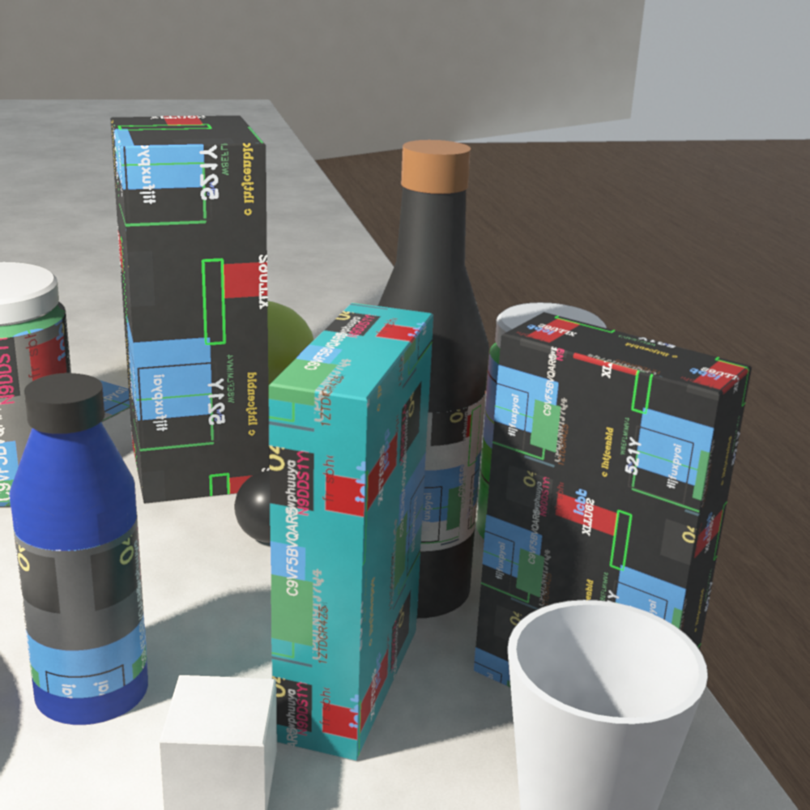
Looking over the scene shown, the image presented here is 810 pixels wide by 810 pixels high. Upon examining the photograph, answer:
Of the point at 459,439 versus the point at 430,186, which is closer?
the point at 430,186

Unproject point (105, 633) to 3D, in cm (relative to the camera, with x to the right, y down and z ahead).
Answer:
(-12.6, 9.6, 47.4)

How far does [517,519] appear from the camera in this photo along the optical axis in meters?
0.488

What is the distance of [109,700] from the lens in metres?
0.489

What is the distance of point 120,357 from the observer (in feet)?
2.822

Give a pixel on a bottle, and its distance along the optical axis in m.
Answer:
(78, 557), 0.454 m

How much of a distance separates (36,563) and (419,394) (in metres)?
0.172

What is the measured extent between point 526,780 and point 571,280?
10.192 ft

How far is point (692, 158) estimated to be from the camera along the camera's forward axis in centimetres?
514.2

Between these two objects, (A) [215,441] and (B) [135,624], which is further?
(A) [215,441]

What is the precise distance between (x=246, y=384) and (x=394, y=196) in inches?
146.91

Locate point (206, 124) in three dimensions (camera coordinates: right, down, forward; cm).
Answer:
(-11.1, -15.8, 63.4)

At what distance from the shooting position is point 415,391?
0.478m

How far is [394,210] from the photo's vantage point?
411.7cm

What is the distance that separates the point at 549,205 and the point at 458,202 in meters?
3.865

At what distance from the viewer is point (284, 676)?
0.468 m

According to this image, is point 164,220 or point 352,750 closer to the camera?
point 352,750

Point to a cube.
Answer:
(219,743)

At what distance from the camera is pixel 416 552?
53.2 cm
